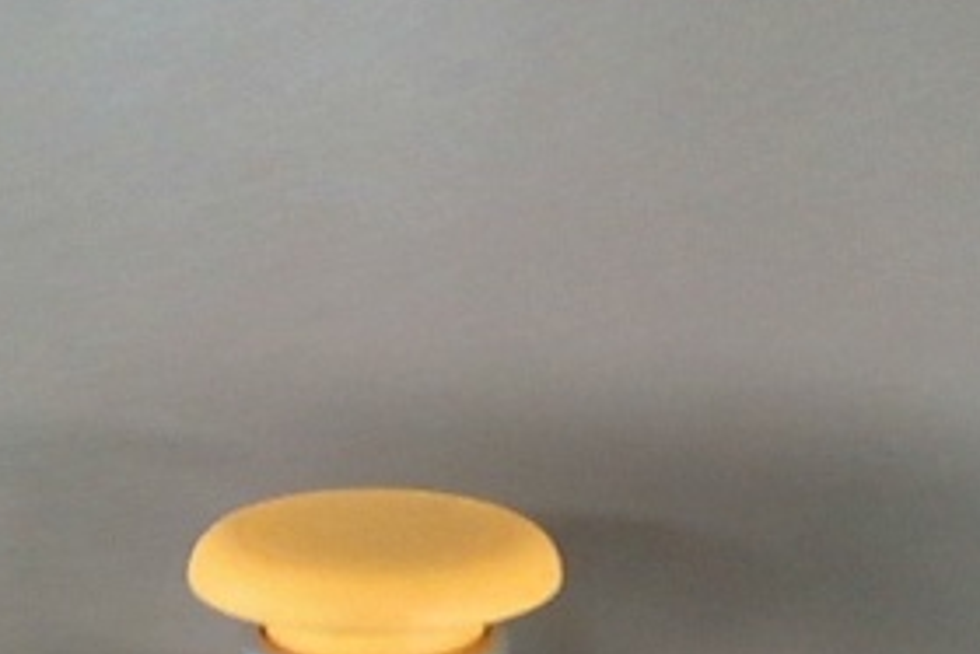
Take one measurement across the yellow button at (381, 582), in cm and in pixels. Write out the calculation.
Physical span ≈ 4.0 cm
Edge pixels: (190, 582), (561, 582)
Span in the image = 561 − 190 = 371 px
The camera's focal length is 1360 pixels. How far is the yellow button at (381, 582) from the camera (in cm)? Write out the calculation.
Distance = focal length × physical span ÷ span in the image = 1360 × 4.0 ÷ 371 = 14.7 cm
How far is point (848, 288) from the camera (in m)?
0.21
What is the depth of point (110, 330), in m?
0.21
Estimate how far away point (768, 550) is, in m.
0.22
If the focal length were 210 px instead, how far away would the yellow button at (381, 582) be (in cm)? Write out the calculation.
Distance = focal length × physical span ÷ span in the image = 210 × 4.0 ÷ 371 = 2.3 cm
